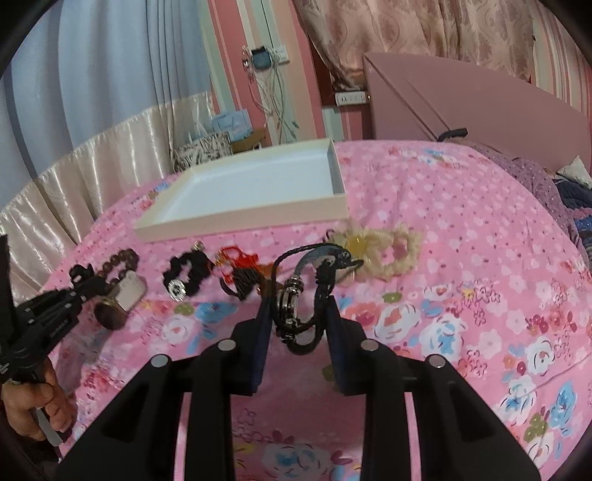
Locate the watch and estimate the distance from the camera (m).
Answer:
(128,292), 0.214 m

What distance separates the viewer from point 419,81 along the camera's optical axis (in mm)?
717

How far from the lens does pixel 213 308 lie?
200mm

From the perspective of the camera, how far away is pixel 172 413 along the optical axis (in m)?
0.05

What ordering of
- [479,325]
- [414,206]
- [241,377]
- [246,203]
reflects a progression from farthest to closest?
1. [246,203]
2. [414,206]
3. [479,325]
4. [241,377]

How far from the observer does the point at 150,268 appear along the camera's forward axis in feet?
0.89

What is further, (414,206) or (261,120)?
(261,120)

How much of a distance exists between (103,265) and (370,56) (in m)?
1.16

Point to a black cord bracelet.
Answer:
(292,296)

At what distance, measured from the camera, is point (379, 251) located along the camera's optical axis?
0.19m

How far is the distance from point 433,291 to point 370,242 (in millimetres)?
72

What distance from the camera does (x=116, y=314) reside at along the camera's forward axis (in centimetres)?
19.3

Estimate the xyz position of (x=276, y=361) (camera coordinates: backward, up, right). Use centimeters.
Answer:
(-15.1, -8.7, -1.5)

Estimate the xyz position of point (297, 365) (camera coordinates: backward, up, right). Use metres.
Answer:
(-0.146, -0.087, 0.000)

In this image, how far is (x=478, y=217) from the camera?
21.5cm

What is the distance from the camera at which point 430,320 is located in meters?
0.15

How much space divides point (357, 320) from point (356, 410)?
0.233 ft

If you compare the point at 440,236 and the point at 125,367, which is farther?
the point at 440,236

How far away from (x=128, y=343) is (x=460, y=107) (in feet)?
4.34
